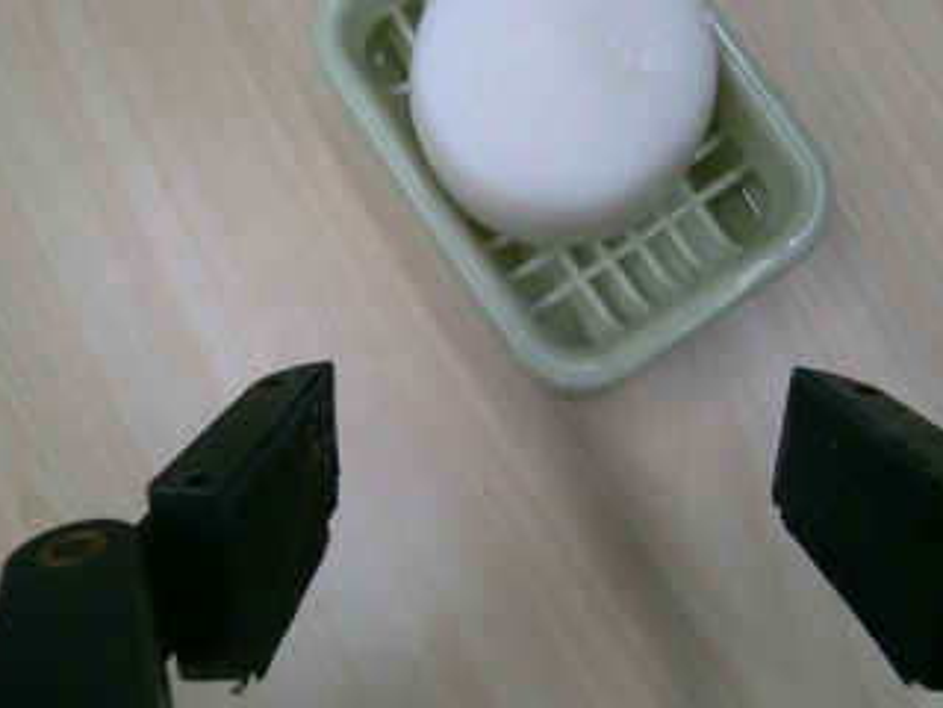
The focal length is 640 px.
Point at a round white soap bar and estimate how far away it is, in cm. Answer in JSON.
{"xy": [561, 84], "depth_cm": 12.9}
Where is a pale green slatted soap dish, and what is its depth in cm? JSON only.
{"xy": [596, 302], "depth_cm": 16.2}
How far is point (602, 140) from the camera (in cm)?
12.8
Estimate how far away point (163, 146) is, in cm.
19.1
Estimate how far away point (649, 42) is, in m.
0.127
